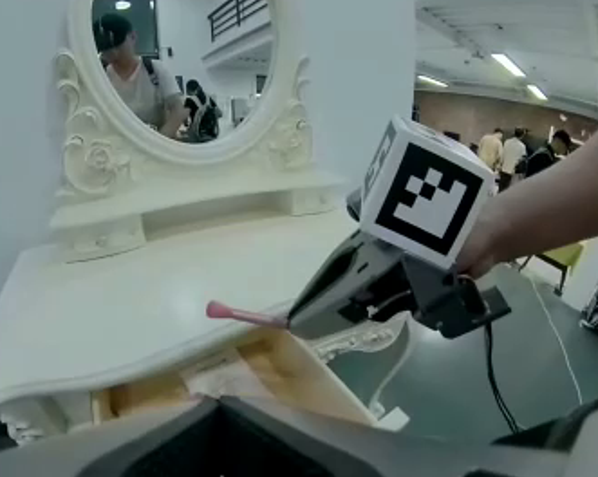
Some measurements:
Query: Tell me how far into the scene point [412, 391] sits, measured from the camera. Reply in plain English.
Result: Point [412, 391] is at a depth of 116.6 centimetres.
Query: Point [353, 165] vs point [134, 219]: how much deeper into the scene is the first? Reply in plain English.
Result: Measured from the camera, point [353, 165] sits behind point [134, 219] by 52.3 centimetres.
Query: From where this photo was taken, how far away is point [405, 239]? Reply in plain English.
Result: The camera is separated from point [405, 239] by 17.3 centimetres.
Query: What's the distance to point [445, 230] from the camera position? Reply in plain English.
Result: Point [445, 230] is at a depth of 16.9 centimetres.
